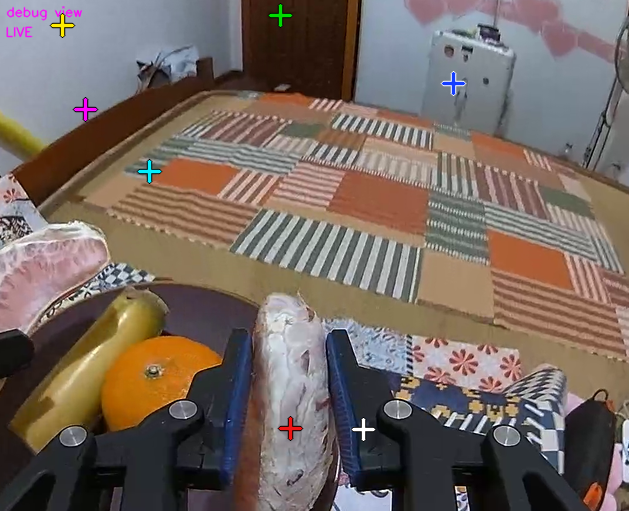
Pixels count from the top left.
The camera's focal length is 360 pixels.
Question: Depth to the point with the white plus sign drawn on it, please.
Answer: Depth: 0.076 m.

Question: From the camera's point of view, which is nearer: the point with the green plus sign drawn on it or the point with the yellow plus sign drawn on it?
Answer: Pretty sure it's the point with the yellow plus sign drawn on it.

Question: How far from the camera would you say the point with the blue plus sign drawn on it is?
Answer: The point with the blue plus sign drawn on it sits about 1.346 m away.

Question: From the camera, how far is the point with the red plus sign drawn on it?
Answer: Approximately 0.098 m.

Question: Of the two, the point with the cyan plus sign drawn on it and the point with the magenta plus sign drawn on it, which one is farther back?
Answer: That would be the point with the magenta plus sign drawn on it.

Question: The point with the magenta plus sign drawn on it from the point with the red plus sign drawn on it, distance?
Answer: My estimate is 1.701 m.

